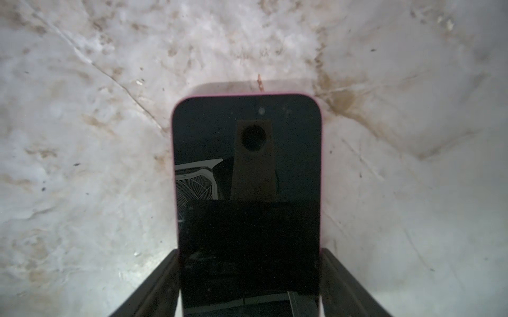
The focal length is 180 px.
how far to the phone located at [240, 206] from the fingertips 29 mm.
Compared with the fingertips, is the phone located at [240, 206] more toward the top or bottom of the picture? Top.
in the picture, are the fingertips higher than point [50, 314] Yes.
